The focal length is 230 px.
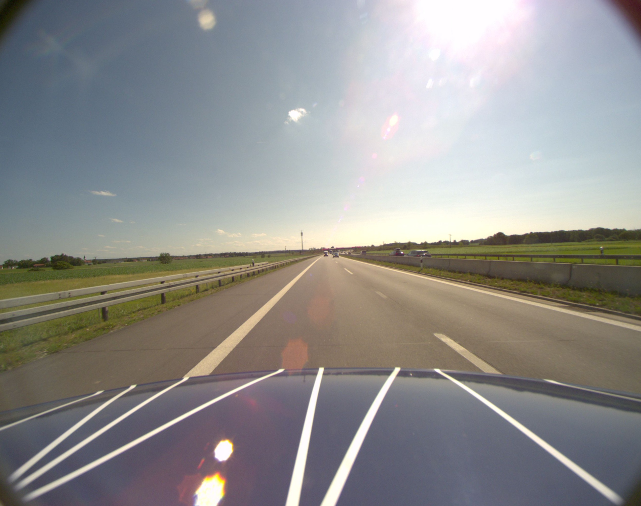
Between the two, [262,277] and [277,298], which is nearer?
[277,298]

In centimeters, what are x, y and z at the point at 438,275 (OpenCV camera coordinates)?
(703, 121, 1358)

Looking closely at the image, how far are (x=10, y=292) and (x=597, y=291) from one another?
69719mm

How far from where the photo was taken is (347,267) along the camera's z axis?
23994 mm

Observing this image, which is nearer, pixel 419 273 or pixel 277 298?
pixel 277 298

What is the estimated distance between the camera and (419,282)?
11.8 meters

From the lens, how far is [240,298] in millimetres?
8632

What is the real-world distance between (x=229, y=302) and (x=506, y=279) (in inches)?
450

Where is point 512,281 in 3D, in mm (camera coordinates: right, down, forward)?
(7941, 1067, 9361)

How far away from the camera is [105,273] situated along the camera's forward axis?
70.4m

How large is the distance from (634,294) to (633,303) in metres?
0.42

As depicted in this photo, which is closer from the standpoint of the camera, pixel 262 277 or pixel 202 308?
pixel 202 308

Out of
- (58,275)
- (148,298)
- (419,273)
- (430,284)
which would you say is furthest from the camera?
(58,275)

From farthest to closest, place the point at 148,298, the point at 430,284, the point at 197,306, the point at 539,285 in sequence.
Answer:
the point at 430,284, the point at 539,285, the point at 197,306, the point at 148,298

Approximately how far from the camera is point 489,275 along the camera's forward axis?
35.4 ft

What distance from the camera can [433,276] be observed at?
13600mm

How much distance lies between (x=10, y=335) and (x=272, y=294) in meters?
6.36

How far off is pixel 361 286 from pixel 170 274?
59.9 m

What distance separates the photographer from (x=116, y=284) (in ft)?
136

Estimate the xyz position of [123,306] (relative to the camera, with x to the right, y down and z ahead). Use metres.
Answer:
(-5.35, 1.37, 6.09)

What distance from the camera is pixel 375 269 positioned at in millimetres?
20192

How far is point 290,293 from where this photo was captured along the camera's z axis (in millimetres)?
9450

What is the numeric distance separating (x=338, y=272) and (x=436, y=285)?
8720 mm
